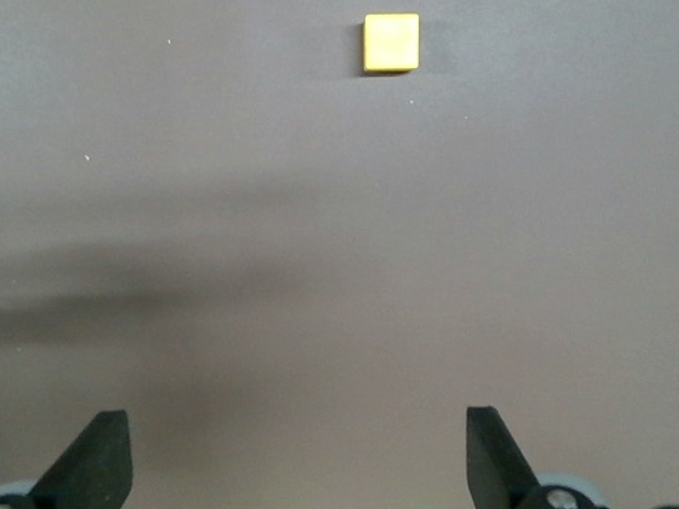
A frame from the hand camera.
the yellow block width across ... 50 millimeters
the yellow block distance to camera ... 542 millimeters
